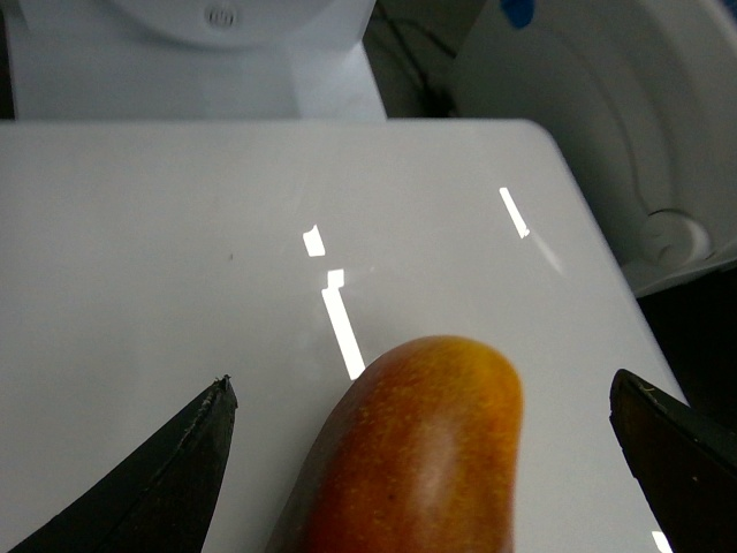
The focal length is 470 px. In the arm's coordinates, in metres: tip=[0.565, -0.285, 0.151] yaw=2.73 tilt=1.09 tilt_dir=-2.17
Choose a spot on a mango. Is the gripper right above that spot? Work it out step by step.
Mango: pixel (408, 471)
Spot straight below the gripper: (380, 421)
Error right in the image ≈ 0.007 m
Error up in the image ≈ -0.013 m
Image right, in the arm's axes = (cos(yaw), sin(yaw)) = (cos(2.73), sin(2.73)) = (-0.916, 0.400)
Image up, in the arm's axes = (-sin(yaw), cos(yaw)) = (-0.400, -0.916)
Move = error right * image right + error up * image up = 0.007 * (-0.916, 0.400) + (-0.013) * (-0.400, -0.916) = (-0.001, 0.015) m
Target = tip + move = (0.565, -0.285) + (-0.001, 0.015) = (0.564, -0.270) m
Length of the move = sqrt((-0.001)^2 + 0.015^2) = 0.015 m
Lined up (within 0.02 m)? 0.015 < 0.02, so yes
